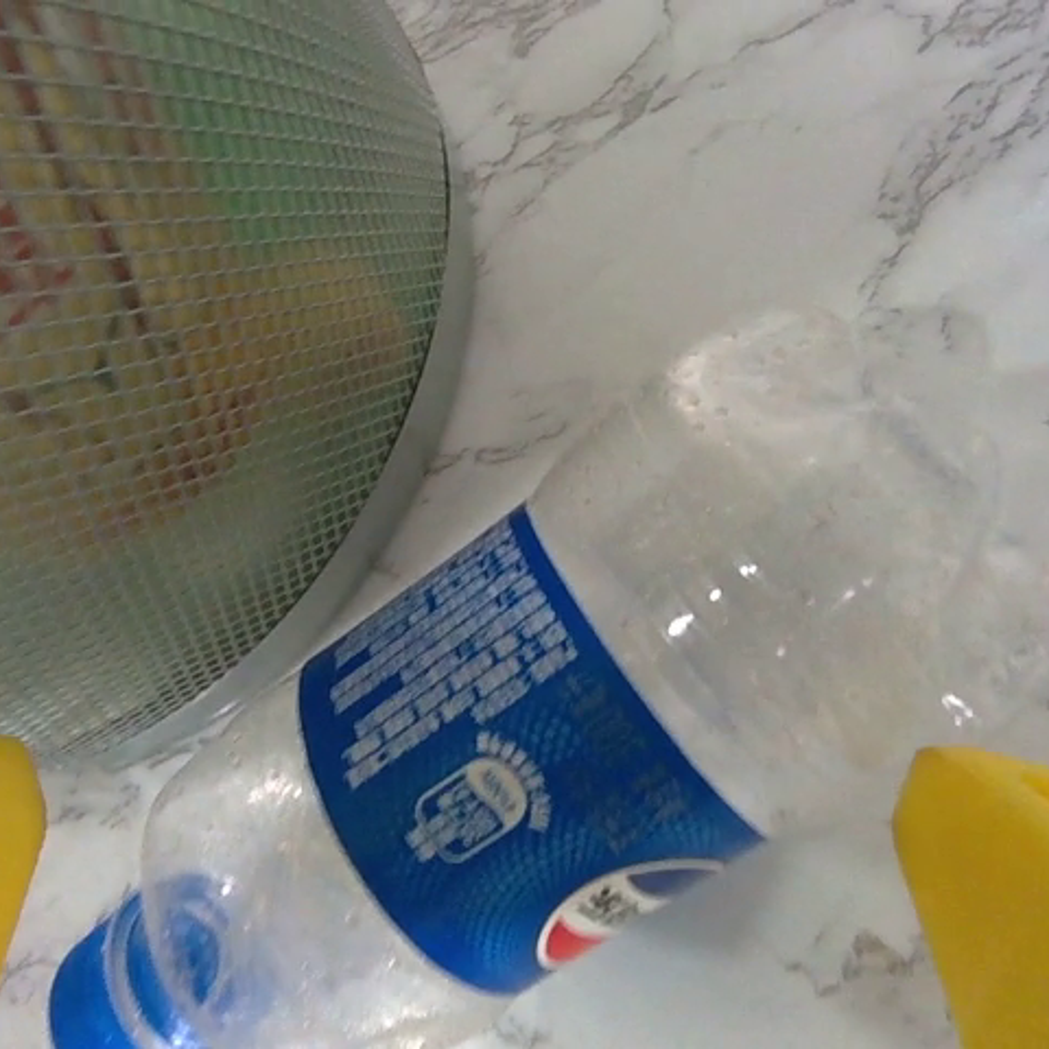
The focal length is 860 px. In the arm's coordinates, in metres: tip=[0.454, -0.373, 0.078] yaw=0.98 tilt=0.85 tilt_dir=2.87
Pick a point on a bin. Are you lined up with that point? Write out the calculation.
Bin: pixel (92, 328)
Going straight down, the gripper lands at: (477, 786)
Error right in the image ≈ -0.034 m
Error up in the image ≈ 0.048 m
Image right, in the arm's axes = (cos(yaw), sin(yaw)) = (cos(0.98), sin(0.98)) = (0.557, 0.830)
Image up, in the arm's axes = (-sin(yaw), cos(yaw)) = (-0.830, 0.557)
Move = error right · image right + error up · image up = -0.034 · (0.557, 0.830) + 0.048 · (-0.830, 0.557) = (-0.059, -0.001) m
Target = tip + move = (0.454, -0.373) + (-0.059, -0.001) = (0.395, -0.374) m
Length of the move = √((-0.059)² + (-0.001)²) = 0.059 m
Lined up (within 0.02 m)? 0.059 ≥ 0.02, so no
